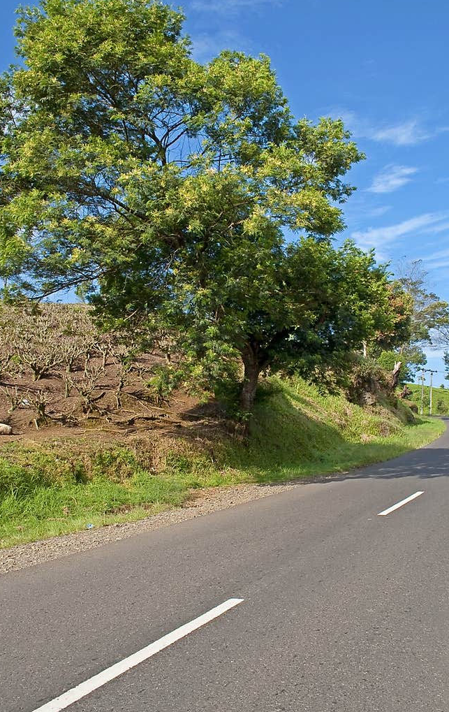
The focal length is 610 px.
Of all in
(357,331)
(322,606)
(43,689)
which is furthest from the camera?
(357,331)

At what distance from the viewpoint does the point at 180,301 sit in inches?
466

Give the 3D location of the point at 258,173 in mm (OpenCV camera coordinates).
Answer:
(666, -3461, 11838)

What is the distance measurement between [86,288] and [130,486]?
4127 mm

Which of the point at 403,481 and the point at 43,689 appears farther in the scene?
the point at 403,481

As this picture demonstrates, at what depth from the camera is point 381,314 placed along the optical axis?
16.9 metres

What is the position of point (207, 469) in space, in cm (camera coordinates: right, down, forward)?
(-39, 267, 1407)

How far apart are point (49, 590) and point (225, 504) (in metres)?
5.60

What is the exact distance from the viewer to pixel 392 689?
3769 millimetres

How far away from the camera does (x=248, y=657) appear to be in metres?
4.25

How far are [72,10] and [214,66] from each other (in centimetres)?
312

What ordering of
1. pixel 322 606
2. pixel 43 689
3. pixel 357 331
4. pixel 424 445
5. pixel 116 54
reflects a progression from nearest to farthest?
pixel 43 689, pixel 322 606, pixel 116 54, pixel 357 331, pixel 424 445

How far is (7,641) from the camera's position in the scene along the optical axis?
4626mm

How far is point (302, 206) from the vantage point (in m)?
12.0

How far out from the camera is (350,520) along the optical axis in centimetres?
936

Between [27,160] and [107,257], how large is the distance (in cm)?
246

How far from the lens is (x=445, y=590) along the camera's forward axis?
5830mm

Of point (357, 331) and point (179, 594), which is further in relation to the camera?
point (357, 331)

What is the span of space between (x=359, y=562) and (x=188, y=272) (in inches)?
290

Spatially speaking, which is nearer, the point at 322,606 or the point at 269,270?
the point at 322,606

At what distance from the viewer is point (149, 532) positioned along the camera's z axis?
28.3 ft

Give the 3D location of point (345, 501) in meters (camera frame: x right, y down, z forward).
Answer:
(2.30, 2.77, 11.27)

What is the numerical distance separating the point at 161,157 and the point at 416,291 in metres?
41.9
